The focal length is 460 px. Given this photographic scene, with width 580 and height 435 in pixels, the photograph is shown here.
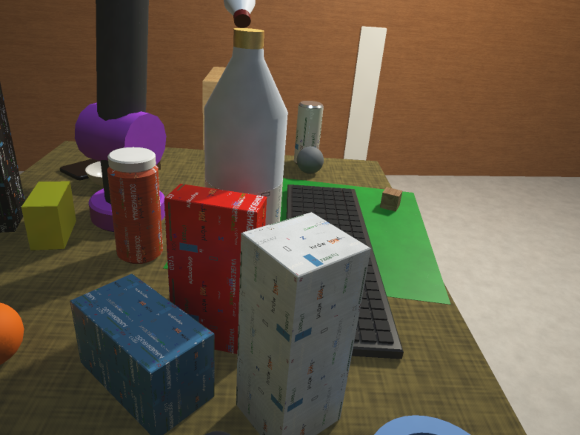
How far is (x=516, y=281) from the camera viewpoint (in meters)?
2.237

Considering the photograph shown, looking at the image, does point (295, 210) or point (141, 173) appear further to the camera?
point (295, 210)

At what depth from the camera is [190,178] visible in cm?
89.5

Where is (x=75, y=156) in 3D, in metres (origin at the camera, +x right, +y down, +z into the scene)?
(-0.446, -0.127, 0.953)

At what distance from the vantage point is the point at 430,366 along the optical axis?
49.3cm

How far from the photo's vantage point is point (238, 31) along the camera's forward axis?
0.439 meters

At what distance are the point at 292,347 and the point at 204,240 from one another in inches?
5.89

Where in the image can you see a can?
(308, 126)

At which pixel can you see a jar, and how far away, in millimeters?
[135,204], 577 millimeters

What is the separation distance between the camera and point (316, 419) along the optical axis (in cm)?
39.6

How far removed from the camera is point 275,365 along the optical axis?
351 millimetres

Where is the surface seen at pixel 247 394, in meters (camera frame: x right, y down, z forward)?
(-0.037, 0.156, 0.403)

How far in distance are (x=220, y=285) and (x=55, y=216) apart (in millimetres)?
305

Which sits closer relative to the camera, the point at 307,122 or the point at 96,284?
the point at 96,284

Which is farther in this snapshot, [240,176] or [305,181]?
[305,181]

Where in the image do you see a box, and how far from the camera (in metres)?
(297, 324), 0.320 metres

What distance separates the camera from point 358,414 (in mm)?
430

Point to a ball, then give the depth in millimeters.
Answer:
(310, 160), 931 millimeters

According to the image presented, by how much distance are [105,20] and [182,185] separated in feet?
0.992

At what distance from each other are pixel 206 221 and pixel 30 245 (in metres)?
0.350

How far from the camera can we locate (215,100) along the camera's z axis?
0.458 metres
